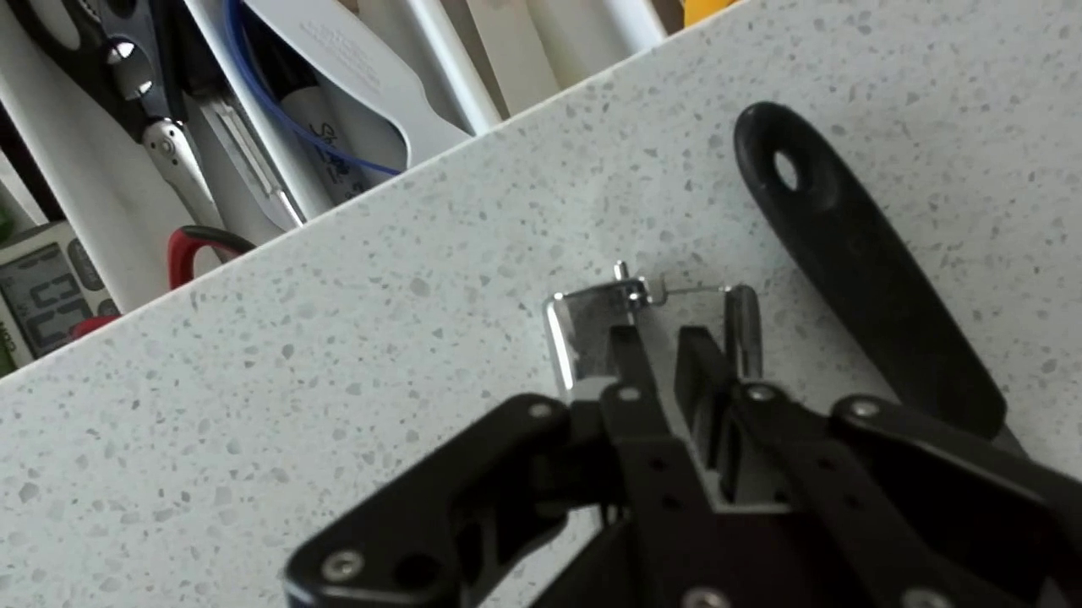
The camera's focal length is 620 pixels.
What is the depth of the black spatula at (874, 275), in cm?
16.6
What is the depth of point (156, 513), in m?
0.173
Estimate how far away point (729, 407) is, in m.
0.137
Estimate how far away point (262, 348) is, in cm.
17.6
